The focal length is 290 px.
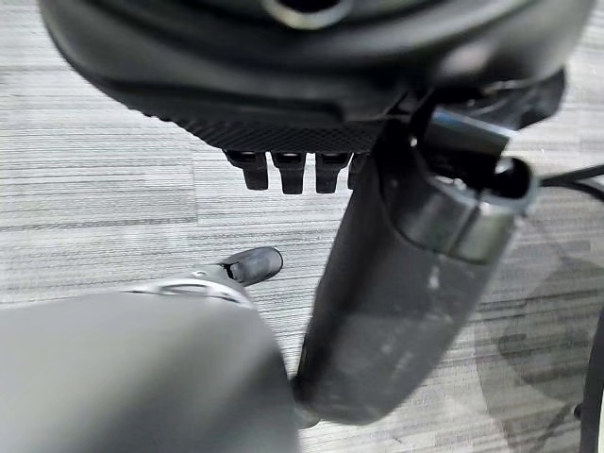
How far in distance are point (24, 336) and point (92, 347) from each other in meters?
0.026

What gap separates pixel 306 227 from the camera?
1.990ft

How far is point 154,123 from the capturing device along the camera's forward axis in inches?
21.75

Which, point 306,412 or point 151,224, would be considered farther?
point 151,224

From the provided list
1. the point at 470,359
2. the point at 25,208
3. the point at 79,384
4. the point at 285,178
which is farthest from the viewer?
the point at 470,359

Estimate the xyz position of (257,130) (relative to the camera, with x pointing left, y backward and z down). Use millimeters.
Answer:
(16, -76, -29)

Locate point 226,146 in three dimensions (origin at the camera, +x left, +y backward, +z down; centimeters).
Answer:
(2.9, -9.2, -3.0)

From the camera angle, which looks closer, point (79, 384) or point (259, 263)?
point (79, 384)

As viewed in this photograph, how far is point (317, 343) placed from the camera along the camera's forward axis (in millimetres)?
75

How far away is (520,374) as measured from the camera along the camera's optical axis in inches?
27.83

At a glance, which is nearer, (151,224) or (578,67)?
(151,224)

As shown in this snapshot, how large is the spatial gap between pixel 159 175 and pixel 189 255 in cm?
16.5

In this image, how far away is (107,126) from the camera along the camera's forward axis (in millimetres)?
537

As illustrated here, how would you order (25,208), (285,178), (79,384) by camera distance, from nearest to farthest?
1. (79,384)
2. (285,178)
3. (25,208)

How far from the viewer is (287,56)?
0.138ft

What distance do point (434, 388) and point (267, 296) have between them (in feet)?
1.441

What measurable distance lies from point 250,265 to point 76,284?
316mm

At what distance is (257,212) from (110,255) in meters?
0.280

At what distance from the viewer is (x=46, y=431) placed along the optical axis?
0.070m

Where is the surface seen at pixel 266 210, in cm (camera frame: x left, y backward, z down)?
(10.4, -59.2, -5.8)

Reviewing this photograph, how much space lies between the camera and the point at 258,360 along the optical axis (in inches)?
4.12

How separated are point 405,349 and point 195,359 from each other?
0.070 meters

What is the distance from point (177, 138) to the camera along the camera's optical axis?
1.838ft
